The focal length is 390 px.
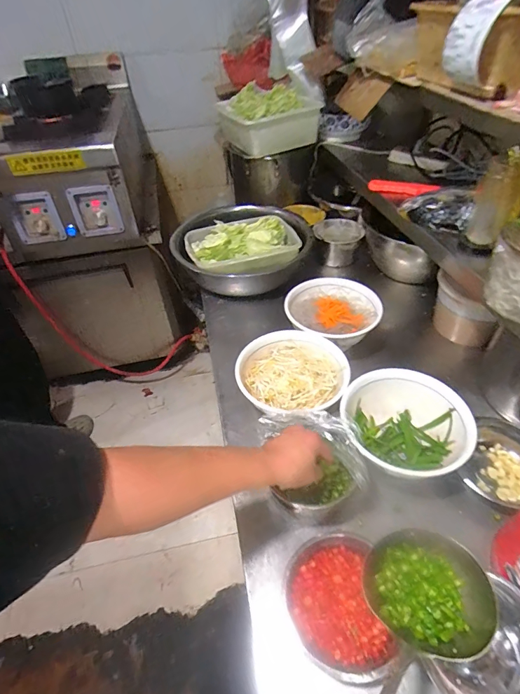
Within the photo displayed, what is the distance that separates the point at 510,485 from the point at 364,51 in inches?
34.24

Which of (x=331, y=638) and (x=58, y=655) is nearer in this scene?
(x=331, y=638)

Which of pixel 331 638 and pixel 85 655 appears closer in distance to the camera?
pixel 331 638

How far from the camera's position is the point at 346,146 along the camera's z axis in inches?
49.60

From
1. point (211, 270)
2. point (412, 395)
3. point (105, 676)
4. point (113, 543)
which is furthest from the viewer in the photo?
point (113, 543)

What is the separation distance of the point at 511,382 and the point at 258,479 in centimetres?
58.5

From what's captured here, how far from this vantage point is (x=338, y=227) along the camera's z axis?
4.050ft

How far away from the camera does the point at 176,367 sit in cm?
202.8

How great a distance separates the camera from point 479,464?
2.337 ft

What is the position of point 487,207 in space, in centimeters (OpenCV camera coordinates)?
(40.6, -24.9, 69.8)

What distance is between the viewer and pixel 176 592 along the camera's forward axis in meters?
1.296

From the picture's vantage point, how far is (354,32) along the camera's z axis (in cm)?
81.0

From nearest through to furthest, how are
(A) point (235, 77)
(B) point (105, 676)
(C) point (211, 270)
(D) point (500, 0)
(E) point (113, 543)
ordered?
(D) point (500, 0), (C) point (211, 270), (B) point (105, 676), (E) point (113, 543), (A) point (235, 77)

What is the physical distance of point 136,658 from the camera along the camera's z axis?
116.9 cm

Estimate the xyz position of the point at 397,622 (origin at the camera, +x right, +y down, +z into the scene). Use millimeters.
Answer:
(159, 320, 455)

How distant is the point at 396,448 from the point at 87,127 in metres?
1.384

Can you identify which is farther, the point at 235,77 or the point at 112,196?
the point at 235,77

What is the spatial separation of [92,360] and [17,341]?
0.316 m

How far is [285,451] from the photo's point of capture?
538 mm

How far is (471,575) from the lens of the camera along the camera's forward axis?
1.548 ft

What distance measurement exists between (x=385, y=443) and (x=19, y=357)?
5.598 ft

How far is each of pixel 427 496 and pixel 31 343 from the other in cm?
170.6

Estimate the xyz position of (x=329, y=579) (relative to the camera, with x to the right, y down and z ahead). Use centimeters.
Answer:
(9.9, 33.0, 55.6)
